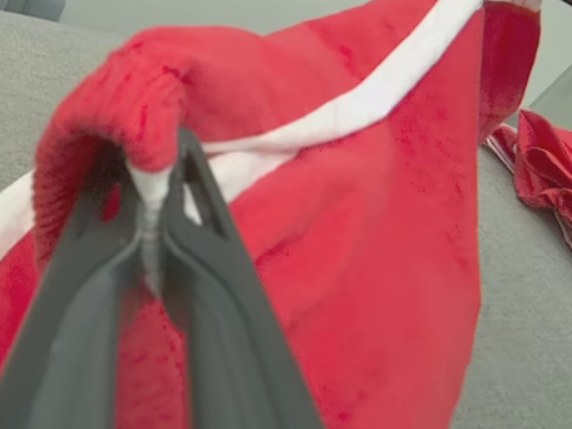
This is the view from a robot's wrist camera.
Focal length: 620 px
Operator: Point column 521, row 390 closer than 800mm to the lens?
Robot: yes
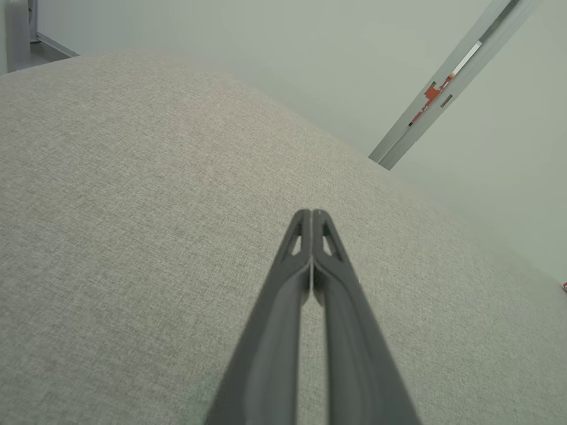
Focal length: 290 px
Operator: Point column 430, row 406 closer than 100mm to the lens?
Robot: no
